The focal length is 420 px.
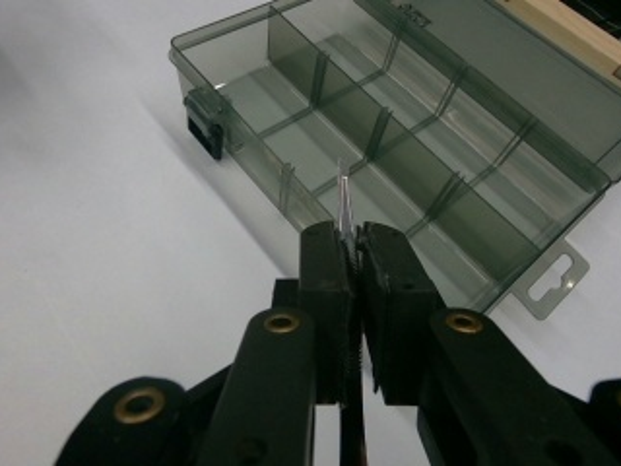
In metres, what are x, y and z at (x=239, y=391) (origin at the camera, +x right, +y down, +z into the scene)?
(-0.009, 0.020, 0.054)

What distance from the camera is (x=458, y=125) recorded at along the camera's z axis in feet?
0.852

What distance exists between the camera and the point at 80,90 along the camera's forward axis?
0.242 metres

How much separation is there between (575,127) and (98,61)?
30.6cm

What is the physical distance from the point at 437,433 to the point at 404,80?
0.249m

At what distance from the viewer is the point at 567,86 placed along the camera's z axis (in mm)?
293

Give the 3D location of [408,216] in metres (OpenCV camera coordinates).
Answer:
(0.053, -0.009, 0.227)

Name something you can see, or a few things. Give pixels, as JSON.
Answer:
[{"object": "thin silvery screw", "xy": [346, 199]}]

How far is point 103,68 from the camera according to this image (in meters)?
0.252

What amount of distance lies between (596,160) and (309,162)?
183mm

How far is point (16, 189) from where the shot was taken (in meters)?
0.208

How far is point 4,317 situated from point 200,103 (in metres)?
0.128

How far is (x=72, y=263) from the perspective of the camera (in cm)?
19.4

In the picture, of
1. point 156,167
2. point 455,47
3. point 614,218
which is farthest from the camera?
point 455,47

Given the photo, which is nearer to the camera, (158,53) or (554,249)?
(554,249)

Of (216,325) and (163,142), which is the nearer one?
(216,325)

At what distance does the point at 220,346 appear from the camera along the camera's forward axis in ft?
0.606

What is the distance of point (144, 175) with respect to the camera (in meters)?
0.221
